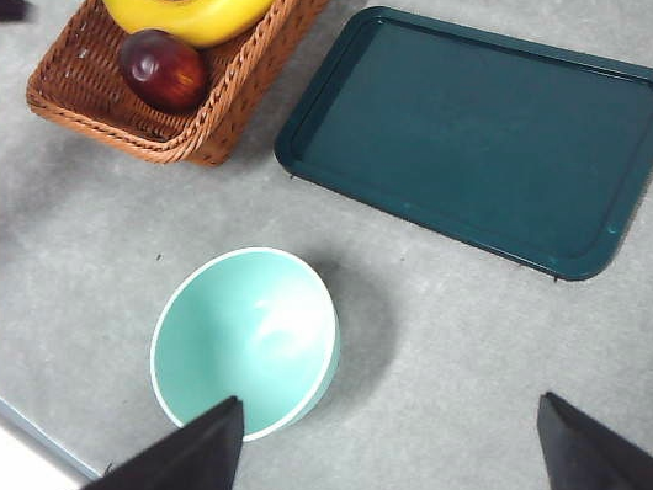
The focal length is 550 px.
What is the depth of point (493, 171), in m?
0.39
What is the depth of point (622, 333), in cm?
33.6
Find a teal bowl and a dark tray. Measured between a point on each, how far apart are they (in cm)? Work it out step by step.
Teal bowl: pixel (245, 341), depth ≈ 38.8 cm
Dark tray: pixel (481, 139), depth ≈ 40.2 cm
Offset across the image ≈ 22.1 cm
Depth offset = 40.2 - 38.8 = 1.4 cm
Distance = √(offset across the image² + depth offset²) = √(22.1² + 1.4²) = 22.1 cm
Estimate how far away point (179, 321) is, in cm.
35.0
